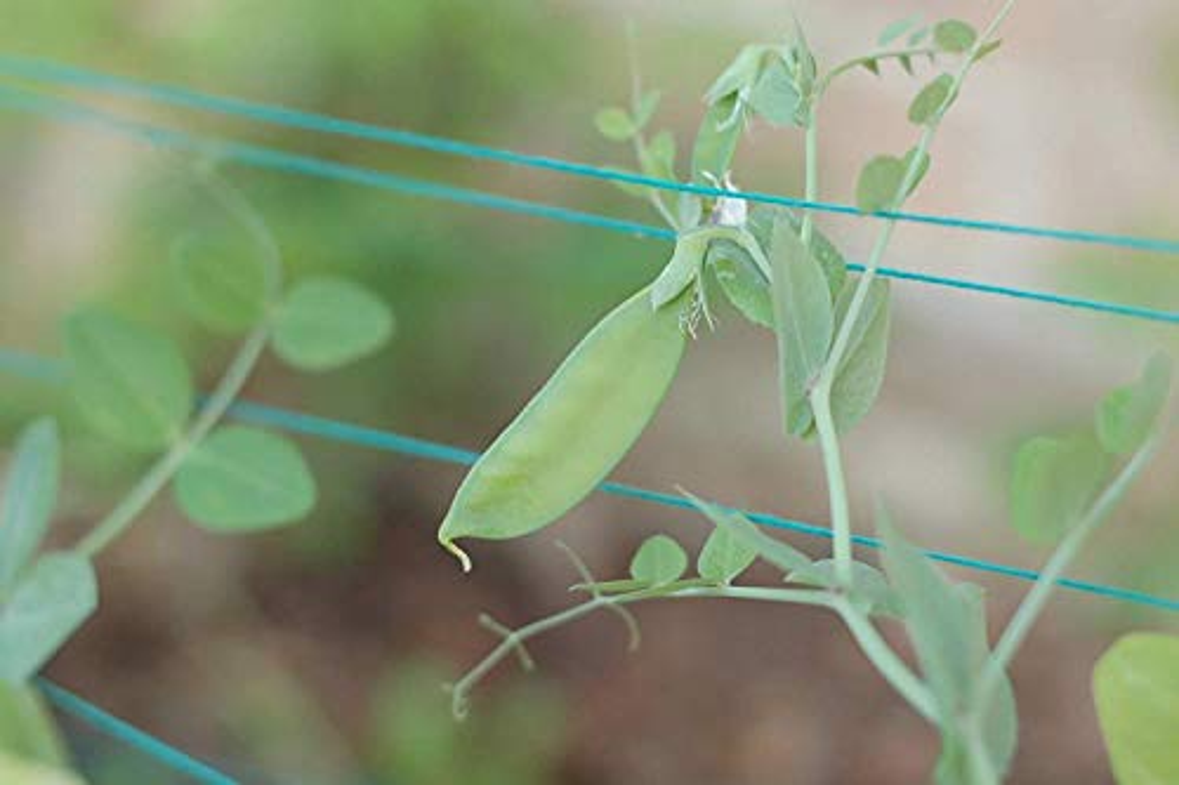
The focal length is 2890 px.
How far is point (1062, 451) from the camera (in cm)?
51.1
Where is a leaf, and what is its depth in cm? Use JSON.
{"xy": [798, 324], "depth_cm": 52.2}
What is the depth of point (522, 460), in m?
0.56
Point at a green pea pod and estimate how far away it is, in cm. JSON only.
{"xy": [571, 427], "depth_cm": 55.7}
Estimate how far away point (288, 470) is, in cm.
69.9
